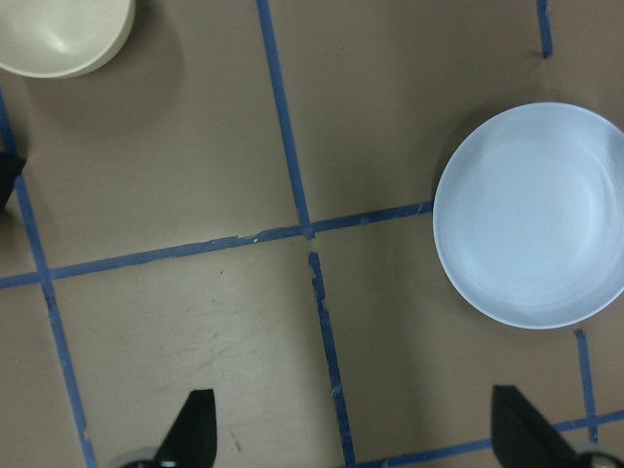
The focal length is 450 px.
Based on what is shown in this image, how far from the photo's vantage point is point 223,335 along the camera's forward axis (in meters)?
0.44

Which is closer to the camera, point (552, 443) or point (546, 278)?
point (552, 443)

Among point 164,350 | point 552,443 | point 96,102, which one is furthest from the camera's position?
point 164,350

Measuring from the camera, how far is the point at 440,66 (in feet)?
1.37

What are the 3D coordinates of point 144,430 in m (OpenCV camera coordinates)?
(-0.170, 0.196, 0.446)

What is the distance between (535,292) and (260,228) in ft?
0.90

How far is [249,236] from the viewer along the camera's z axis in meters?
0.43

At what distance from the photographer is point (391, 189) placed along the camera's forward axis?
1.409 feet

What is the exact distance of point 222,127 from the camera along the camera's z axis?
0.42 metres

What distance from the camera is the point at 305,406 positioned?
1.474ft

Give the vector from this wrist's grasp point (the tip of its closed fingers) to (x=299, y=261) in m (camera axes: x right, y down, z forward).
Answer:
(-0.028, -0.031, 0.273)

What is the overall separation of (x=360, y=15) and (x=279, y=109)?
4.44 inches

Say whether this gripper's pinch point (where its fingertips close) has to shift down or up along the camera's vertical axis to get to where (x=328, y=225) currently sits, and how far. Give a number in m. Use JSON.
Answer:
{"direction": "up", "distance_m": 0.066}

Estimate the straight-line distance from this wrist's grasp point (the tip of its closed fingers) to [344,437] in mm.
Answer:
329

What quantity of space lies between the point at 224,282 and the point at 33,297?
0.18 m

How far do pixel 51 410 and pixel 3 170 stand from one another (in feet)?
0.77

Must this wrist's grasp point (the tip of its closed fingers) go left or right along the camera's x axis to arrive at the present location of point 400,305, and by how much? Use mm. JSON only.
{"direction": "right", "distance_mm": 71}

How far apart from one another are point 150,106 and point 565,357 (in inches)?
18.52

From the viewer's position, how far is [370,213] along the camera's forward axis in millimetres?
431

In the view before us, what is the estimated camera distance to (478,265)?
0.43 metres

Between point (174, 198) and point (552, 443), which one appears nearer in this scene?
point (552, 443)

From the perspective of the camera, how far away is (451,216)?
1.399 feet

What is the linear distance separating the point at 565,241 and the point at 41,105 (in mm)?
508

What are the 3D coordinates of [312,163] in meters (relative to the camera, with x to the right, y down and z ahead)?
(-0.004, -0.066, 0.424)

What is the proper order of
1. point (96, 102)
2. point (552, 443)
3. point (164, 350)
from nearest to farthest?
1. point (552, 443)
2. point (96, 102)
3. point (164, 350)

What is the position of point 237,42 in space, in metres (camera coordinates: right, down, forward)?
(-0.072, -0.173, 0.409)
